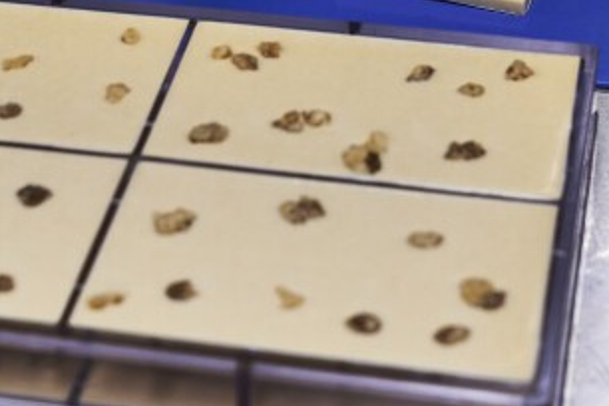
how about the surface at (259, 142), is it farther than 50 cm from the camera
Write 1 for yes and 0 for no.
1
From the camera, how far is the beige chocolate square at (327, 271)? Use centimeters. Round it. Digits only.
108
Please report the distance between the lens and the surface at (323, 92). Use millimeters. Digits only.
1165
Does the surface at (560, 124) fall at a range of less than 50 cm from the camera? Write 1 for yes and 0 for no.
0
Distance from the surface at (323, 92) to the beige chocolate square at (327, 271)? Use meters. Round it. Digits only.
0.11
